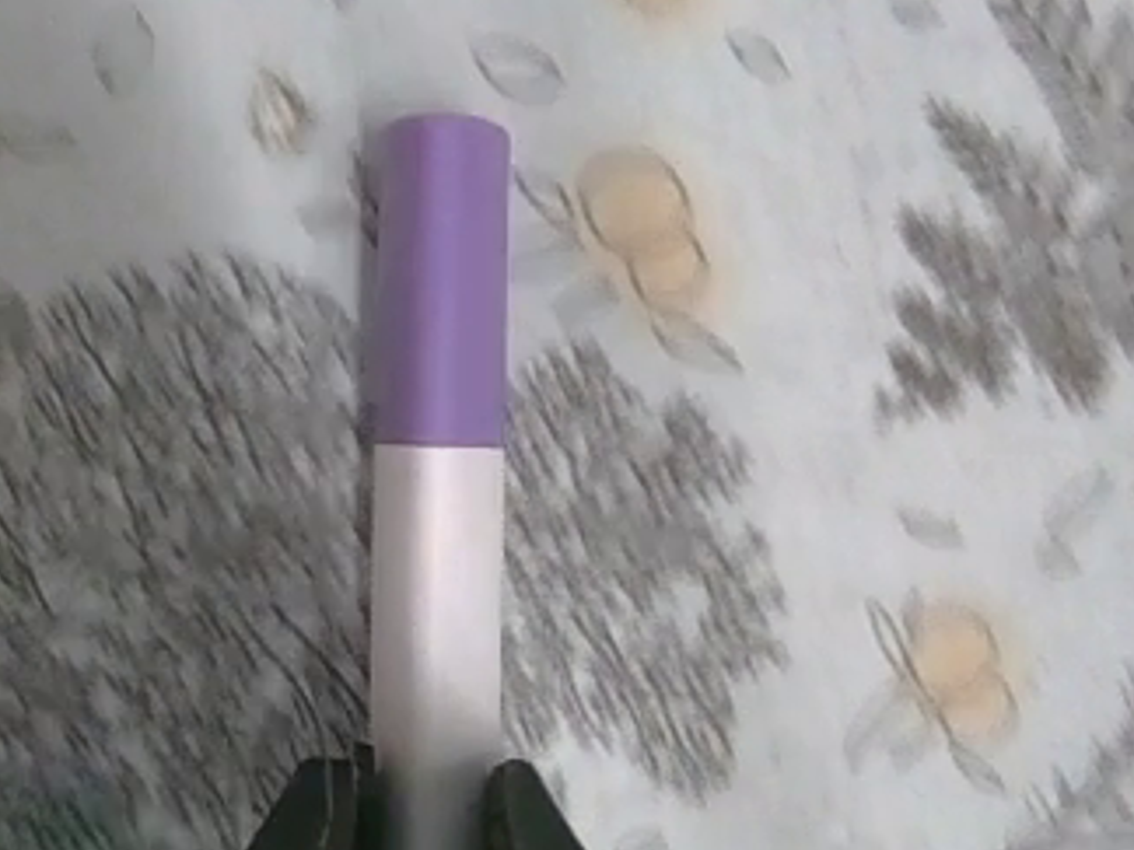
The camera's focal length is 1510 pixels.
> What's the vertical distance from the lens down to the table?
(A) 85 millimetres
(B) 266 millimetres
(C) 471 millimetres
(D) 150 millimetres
(D) 150 millimetres
